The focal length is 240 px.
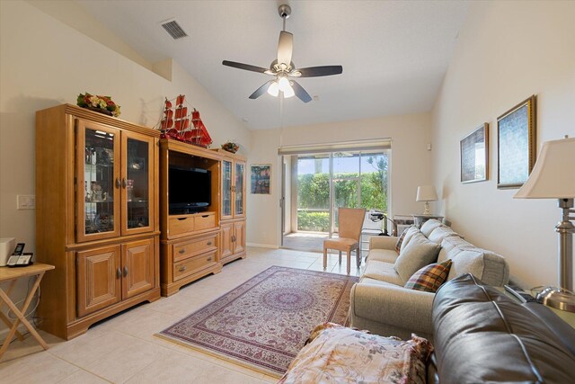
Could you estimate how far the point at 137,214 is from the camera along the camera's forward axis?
8.80 feet

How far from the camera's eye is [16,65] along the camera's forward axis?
212 cm

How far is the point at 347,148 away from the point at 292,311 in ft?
11.3

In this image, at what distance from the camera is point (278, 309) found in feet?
8.41

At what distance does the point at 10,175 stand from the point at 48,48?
4.16ft

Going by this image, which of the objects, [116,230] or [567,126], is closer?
[567,126]

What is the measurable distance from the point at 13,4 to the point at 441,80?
4.97 meters

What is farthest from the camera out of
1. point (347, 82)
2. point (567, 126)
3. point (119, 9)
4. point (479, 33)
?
point (347, 82)

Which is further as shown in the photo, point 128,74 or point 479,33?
point 128,74

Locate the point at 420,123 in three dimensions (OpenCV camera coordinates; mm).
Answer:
(2488, -1273, 4477)

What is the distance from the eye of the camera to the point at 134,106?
10.3ft

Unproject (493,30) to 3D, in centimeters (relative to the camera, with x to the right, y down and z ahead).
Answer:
(176, -138, 205)

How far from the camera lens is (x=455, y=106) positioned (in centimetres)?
310

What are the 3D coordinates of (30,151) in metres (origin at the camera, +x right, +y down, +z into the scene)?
(-2.38, -0.37, 2.22)

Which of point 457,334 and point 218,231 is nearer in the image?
point 457,334

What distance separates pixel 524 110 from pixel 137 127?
3.41 m

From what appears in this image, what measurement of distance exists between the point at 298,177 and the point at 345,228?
294cm

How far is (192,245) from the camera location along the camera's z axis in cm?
332

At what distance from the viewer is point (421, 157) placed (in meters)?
4.49

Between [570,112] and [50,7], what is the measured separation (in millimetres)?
4446

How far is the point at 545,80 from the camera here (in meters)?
1.49

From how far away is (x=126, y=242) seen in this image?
2500mm

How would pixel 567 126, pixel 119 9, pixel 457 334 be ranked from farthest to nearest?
pixel 119 9 → pixel 567 126 → pixel 457 334
